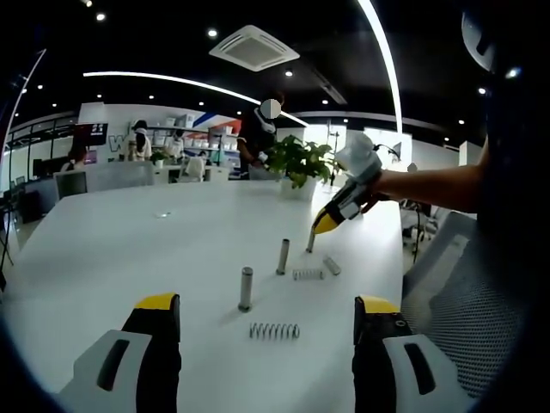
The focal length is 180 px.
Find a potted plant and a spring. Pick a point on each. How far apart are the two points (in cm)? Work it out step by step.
Potted plant: at (301, 161), depth ≈ 83.5 cm
Spring: at (260, 330), depth ≈ 16.7 cm
Difference across the image ≈ 40.5 cm
Depth difference = 83.5 − 16.7 = 66.8 cm
Distance = √(difference across the image² + depth difference²) = √(40.5² + 66.8²) = 78.1 cm
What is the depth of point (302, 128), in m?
5.44
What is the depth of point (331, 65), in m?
2.44
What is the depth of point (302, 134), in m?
5.50
